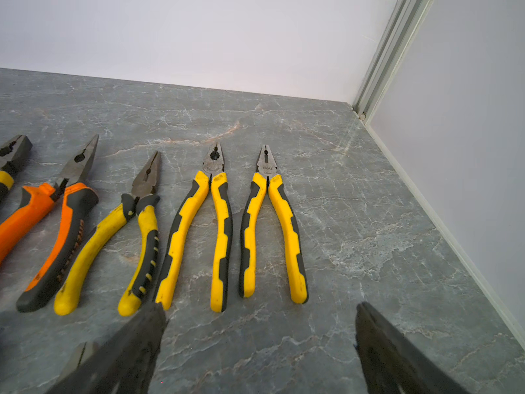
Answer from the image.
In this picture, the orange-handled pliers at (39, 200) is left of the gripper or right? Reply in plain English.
I'm going with left.

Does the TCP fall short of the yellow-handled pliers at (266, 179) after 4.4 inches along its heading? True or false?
true

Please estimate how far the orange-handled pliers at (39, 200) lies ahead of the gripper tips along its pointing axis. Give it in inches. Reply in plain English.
The orange-handled pliers at (39, 200): 3.8 inches.

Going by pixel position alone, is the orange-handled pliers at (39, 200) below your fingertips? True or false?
False.

